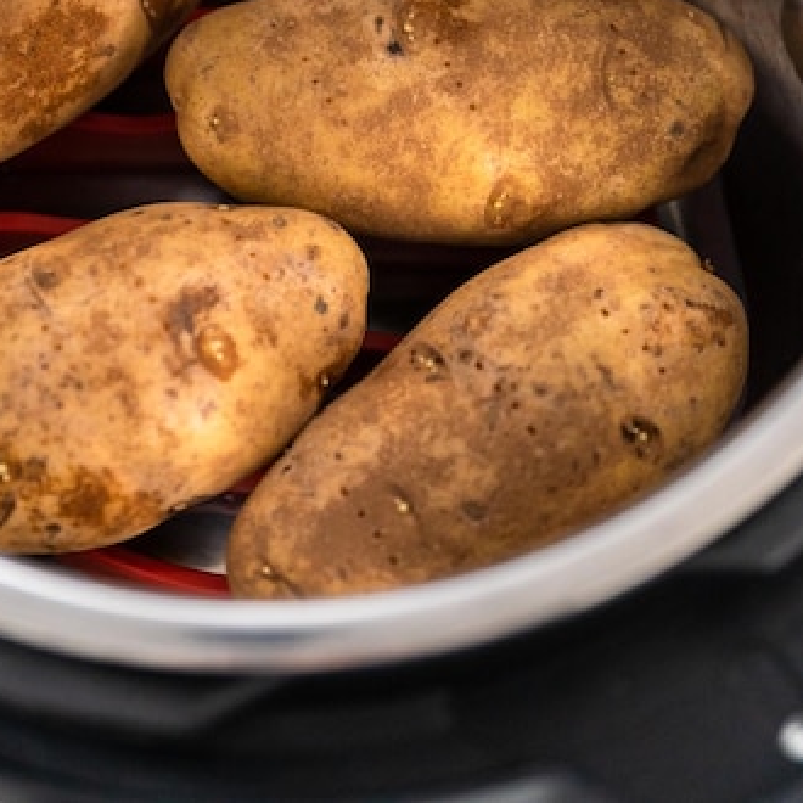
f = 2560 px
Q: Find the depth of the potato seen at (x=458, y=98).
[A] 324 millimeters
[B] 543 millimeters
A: B
